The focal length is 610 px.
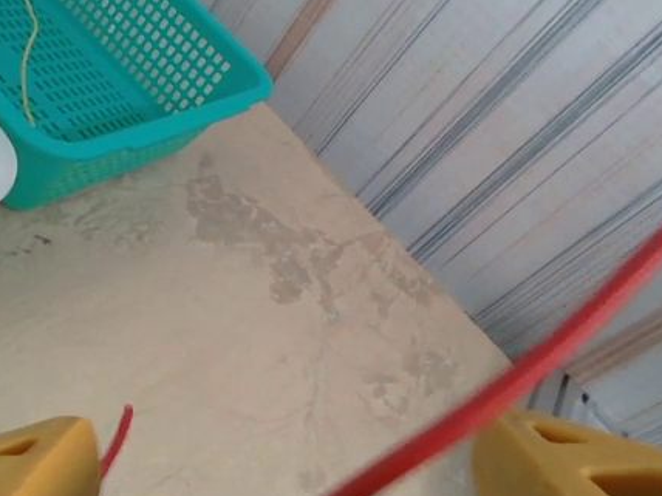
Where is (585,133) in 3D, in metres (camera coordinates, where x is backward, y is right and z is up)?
(-0.641, 0.262, 0.119)

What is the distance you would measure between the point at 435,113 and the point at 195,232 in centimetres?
33.5

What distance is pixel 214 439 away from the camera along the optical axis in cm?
40.3

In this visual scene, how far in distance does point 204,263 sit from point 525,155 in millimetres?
381

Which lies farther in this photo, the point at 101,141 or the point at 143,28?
the point at 143,28

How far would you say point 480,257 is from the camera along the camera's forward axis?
29.07 inches

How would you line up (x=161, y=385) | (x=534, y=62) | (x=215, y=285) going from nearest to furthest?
(x=161, y=385)
(x=215, y=285)
(x=534, y=62)

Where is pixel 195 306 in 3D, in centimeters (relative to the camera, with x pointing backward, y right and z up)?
(-46.2, -10.5, -4.5)

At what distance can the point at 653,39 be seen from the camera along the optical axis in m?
0.586

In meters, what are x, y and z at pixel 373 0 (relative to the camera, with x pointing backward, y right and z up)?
(-0.685, 0.048, 0.284)

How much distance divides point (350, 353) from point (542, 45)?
37.2 centimetres

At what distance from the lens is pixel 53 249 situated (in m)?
0.411

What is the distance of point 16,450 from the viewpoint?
78mm

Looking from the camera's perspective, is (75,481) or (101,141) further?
(101,141)

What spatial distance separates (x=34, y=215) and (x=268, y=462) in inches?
9.50

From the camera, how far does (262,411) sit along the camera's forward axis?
1.448 feet

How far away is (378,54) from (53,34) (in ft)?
1.179

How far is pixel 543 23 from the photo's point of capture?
0.621 metres

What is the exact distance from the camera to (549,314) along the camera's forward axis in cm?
72.6

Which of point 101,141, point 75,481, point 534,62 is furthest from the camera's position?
point 534,62

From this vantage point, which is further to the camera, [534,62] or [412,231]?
[412,231]

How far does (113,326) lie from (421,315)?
33.6 cm

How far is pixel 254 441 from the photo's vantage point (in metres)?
0.422
